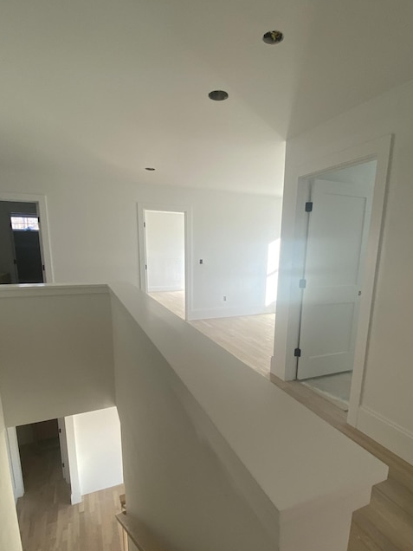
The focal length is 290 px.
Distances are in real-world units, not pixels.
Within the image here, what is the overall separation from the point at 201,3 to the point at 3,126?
7.36 ft

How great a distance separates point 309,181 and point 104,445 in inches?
197

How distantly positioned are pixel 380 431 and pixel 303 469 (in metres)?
2.03

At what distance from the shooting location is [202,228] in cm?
544

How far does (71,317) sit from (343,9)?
276cm

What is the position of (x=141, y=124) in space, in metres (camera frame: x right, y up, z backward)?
(-0.54, 1.24, -2.65)

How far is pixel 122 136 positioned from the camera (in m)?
2.95

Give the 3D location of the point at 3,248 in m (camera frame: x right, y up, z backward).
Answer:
(-4.55, 0.54, -6.85)

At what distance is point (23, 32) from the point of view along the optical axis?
161cm

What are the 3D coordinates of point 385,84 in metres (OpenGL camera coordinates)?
(1.12, 1.17, -1.96)

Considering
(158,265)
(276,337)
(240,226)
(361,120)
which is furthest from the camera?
(158,265)

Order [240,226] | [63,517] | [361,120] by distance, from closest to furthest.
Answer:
[361,120], [63,517], [240,226]

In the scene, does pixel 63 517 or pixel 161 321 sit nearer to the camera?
pixel 161 321

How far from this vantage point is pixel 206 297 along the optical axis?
219 inches

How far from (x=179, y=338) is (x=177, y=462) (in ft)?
1.60

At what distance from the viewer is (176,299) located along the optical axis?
24.3 feet

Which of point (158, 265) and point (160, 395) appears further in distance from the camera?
point (158, 265)

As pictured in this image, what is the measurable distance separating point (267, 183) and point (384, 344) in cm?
338

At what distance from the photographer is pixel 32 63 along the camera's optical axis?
1.86m

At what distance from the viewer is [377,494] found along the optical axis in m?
1.55

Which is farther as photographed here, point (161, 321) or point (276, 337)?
point (276, 337)

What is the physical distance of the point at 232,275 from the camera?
226 inches

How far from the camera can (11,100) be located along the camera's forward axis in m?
2.31
